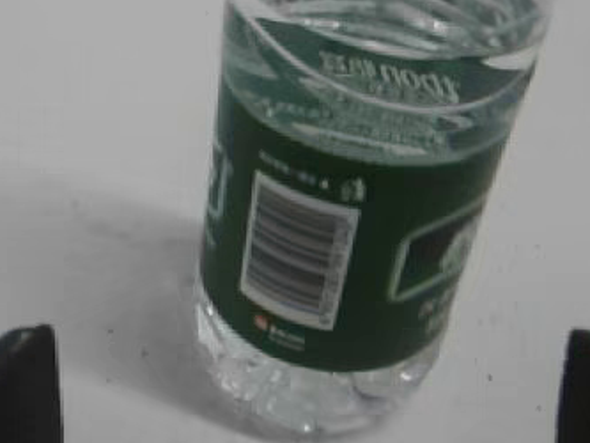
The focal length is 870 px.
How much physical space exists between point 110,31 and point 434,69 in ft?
0.705

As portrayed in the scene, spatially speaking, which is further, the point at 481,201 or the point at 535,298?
the point at 535,298

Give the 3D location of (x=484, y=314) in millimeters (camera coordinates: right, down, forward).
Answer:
(52, 25, 244)

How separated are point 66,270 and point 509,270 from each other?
0.127 metres

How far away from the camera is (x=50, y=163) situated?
0.873 ft

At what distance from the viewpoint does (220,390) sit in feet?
0.681

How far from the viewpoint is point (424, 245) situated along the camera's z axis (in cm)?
16.7

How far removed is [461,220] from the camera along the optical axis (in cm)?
16.9

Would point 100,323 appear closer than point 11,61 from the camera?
Yes

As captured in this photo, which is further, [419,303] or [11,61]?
[11,61]

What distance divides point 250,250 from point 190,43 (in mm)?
182

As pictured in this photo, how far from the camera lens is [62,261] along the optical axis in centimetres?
23.5

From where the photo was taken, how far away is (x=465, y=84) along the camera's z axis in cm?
15.0

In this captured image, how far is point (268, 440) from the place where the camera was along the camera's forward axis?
20.1cm

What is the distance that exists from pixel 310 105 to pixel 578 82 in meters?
0.238

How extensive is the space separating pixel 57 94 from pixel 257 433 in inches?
5.85

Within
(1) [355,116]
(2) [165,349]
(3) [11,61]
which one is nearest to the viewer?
(1) [355,116]

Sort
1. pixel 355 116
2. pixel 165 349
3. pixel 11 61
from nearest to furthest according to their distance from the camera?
pixel 355 116 → pixel 165 349 → pixel 11 61

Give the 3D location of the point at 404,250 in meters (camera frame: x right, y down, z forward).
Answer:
(0.021, 0.005, 0.166)

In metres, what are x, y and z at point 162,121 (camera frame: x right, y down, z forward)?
(-0.045, -0.034, 0.292)

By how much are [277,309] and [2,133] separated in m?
0.139

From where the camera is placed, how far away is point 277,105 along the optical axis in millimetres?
152

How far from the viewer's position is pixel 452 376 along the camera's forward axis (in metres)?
0.225
